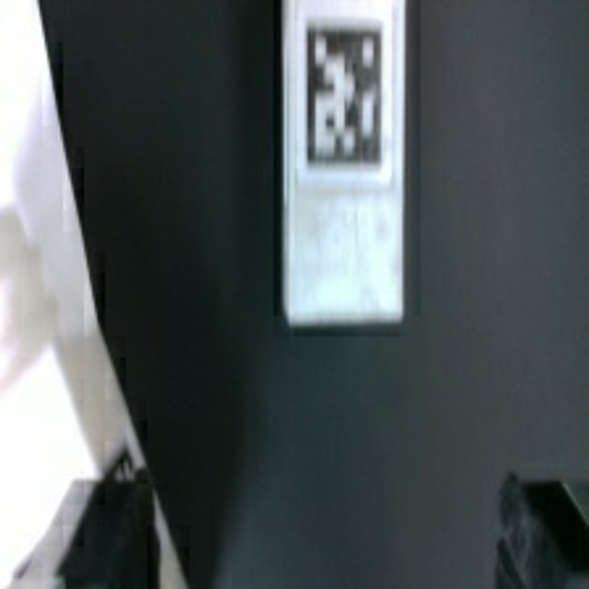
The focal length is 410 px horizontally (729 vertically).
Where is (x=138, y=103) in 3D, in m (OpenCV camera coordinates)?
(-0.052, -0.034, 0.134)

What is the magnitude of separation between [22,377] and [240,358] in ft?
0.20

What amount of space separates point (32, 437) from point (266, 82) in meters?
0.09

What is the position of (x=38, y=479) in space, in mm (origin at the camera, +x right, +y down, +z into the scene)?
(-64, 26, 102)

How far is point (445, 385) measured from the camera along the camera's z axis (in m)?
0.14

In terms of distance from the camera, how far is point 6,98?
0.423ft

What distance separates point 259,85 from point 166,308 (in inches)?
2.01

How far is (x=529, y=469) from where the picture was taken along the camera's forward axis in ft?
0.48

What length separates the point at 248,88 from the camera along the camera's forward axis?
0.449 feet

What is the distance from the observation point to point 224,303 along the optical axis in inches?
5.37

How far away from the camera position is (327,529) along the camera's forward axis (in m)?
0.14

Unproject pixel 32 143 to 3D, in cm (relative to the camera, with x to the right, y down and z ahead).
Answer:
(-8.3, -2.6, 13.0)

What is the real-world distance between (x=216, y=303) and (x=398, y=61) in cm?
7.0

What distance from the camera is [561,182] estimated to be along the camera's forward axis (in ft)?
0.48

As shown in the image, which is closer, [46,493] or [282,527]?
[46,493]

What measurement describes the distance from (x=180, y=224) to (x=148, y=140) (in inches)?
0.71

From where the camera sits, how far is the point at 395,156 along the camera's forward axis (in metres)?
0.11

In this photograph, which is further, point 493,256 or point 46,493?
point 493,256

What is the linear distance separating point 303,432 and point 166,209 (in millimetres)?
61

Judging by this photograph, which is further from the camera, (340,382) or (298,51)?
(340,382)

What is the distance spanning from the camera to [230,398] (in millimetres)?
137
